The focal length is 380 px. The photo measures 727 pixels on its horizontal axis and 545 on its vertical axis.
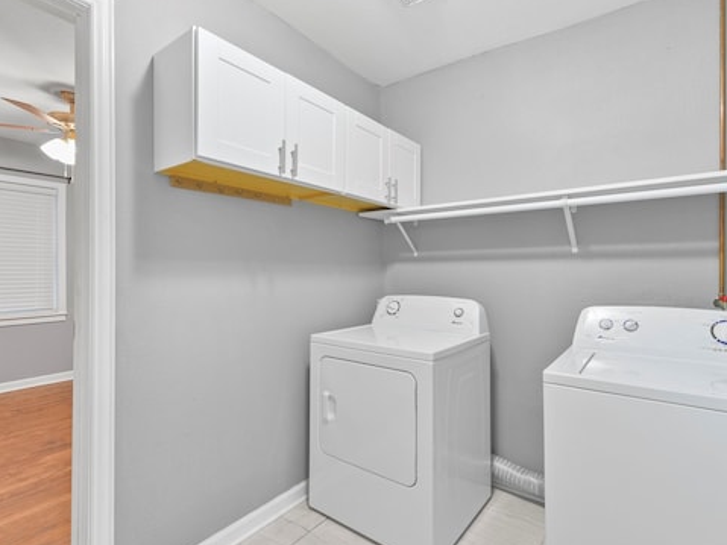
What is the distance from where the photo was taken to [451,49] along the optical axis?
7.14 feet

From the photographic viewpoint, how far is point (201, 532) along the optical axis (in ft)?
5.43

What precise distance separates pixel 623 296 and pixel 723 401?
3.04ft

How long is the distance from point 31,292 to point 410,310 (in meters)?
4.24

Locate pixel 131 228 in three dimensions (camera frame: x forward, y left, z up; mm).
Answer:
(1454, 839, 163)

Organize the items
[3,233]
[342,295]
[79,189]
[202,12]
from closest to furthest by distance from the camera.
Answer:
[79,189] < [202,12] < [342,295] < [3,233]

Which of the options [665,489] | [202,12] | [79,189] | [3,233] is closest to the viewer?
[665,489]

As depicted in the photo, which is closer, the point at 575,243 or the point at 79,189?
the point at 79,189

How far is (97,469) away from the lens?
1354 mm

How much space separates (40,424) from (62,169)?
2.65m

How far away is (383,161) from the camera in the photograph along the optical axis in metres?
2.14

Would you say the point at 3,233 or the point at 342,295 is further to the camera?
the point at 3,233

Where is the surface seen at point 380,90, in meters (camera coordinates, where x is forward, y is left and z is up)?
(2.69, -0.13, 1.29)

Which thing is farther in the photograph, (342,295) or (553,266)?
(342,295)

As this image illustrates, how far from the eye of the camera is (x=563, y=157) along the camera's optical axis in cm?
193

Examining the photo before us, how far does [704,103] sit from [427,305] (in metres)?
1.58

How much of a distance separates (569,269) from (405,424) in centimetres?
114

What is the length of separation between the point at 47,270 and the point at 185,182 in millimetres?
3773

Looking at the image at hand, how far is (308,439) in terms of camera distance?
82.5 inches

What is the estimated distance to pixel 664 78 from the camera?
5.47 ft

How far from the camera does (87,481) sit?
1.35 meters

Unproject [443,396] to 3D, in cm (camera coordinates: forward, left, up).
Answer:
(160, -35, -52)

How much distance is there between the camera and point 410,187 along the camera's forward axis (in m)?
2.36
